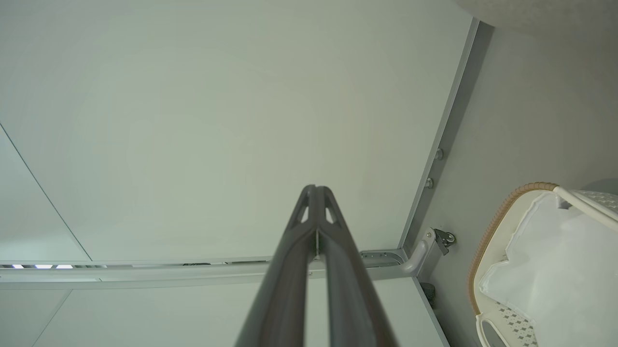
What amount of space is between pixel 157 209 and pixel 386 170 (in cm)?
70.7

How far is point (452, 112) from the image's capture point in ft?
2.310

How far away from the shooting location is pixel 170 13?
0.468 m

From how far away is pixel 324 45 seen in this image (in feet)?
1.739

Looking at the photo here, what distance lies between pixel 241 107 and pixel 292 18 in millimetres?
230

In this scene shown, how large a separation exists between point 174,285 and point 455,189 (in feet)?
3.040

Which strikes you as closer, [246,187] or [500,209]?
[500,209]

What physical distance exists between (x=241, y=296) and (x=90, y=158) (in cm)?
57.4

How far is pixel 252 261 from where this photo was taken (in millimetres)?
870

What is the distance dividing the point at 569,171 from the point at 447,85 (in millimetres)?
314

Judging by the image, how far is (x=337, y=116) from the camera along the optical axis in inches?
24.40

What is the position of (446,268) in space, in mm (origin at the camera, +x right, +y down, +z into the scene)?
(438, 302, 741)

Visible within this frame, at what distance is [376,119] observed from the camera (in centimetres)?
63.1

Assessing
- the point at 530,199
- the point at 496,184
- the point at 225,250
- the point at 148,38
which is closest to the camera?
the point at 530,199

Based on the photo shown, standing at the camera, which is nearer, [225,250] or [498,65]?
[498,65]

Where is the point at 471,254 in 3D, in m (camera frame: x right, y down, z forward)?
(0.444, 0.222, 0.634)

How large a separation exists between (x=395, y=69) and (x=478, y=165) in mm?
332

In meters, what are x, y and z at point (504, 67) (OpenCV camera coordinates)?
(0.445, -0.242, 0.522)

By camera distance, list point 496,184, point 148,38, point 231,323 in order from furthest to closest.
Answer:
point 231,323, point 496,184, point 148,38

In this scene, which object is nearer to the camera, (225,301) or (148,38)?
(148,38)

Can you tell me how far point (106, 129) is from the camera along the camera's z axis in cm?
57.1

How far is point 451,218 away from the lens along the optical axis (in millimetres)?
714

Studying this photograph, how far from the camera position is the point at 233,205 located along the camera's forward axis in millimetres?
738
